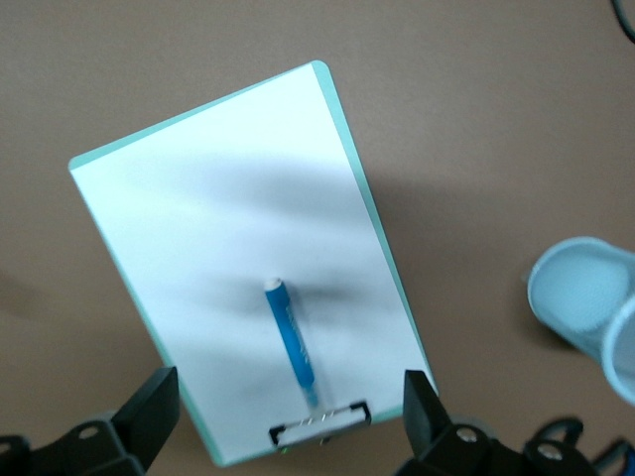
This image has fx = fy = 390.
Which way must the camera pan, left or right, for the pale blue cup to leave the frame without ever passing the middle?
Answer:
Left.
If this photo were printed on thin paper and viewed from the printed side, on which side would the pale blue cup be: right or left?
Answer:
Right.
